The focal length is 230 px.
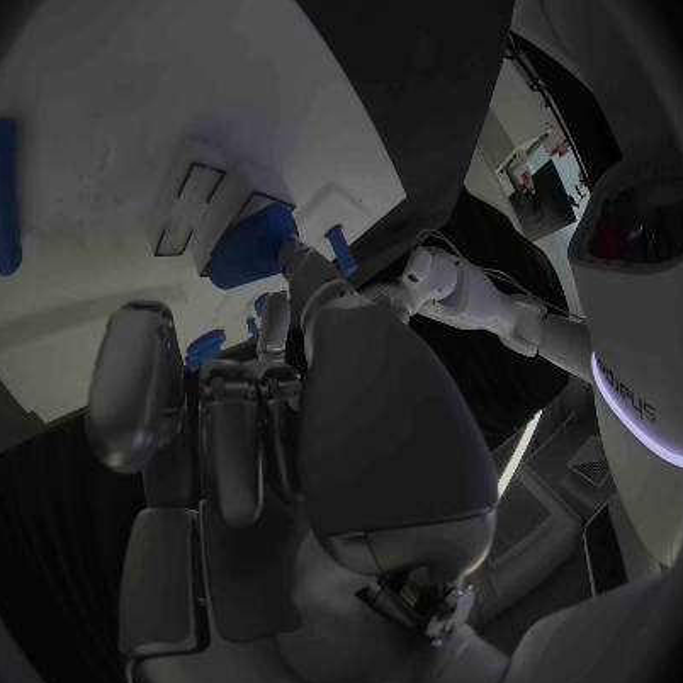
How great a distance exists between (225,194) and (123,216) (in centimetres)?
5.3

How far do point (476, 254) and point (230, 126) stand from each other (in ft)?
4.43

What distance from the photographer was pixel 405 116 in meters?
0.14

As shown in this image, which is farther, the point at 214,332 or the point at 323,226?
the point at 214,332

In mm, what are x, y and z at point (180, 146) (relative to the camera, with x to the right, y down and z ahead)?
(-67, -68, 68)

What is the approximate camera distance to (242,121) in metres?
0.08

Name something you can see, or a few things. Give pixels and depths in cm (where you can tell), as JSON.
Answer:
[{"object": "board", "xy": [135, 85]}, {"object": "block", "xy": [259, 242], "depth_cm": 11.7}]

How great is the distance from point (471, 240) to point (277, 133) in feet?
4.36

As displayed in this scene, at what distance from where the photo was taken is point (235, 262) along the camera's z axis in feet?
0.40

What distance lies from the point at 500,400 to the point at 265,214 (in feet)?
5.08

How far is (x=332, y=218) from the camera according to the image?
0.697 ft

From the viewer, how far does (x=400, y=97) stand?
11.7 centimetres

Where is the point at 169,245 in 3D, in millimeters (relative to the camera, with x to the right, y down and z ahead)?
(-91, -42, 96)

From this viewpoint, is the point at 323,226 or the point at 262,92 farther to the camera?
the point at 323,226

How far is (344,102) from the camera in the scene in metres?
0.10

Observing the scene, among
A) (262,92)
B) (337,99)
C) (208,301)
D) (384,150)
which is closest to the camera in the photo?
(262,92)

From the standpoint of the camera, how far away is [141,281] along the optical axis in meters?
0.11

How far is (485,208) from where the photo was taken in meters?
1.13
